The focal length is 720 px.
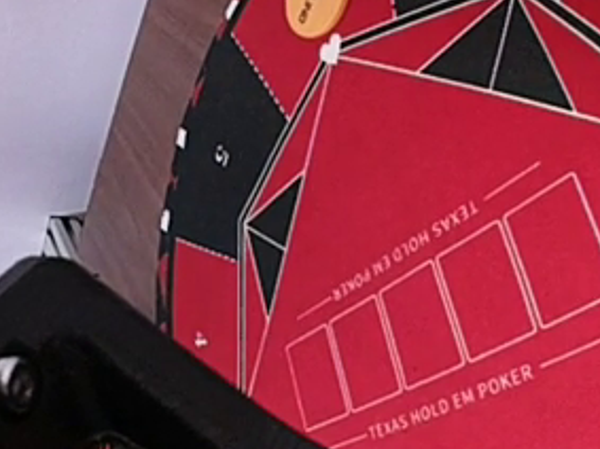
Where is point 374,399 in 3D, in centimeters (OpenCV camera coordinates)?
(3.4, 7.8, 31.6)

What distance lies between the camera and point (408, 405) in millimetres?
299

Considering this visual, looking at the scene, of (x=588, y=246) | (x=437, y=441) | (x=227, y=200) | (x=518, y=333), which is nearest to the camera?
(x=588, y=246)

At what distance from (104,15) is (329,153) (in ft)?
1.098

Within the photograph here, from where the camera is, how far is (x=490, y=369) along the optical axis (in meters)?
0.267

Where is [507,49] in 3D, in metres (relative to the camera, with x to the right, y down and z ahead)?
(0.081, -0.068, 0.268)

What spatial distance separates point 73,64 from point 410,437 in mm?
460

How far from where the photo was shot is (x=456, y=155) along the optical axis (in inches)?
11.28

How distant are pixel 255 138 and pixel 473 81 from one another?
0.153 meters

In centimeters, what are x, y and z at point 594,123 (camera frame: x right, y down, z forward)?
(10.3, -3.6, 23.7)

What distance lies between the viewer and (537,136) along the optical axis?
25.6 centimetres

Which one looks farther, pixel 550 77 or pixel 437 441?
pixel 437 441

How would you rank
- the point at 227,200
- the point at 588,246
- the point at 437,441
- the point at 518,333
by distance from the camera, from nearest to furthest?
1. the point at 588,246
2. the point at 518,333
3. the point at 437,441
4. the point at 227,200

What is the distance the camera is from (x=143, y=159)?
52.5 cm

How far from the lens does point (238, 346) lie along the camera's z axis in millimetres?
405

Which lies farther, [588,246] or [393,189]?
[393,189]

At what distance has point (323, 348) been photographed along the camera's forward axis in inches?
13.61

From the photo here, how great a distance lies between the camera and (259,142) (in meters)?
0.398

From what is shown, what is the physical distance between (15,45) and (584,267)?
50.5cm

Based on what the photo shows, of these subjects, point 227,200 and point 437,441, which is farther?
point 227,200

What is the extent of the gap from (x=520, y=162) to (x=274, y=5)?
19.1 centimetres

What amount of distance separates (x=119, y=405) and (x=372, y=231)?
246 millimetres

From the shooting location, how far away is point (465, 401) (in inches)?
10.83
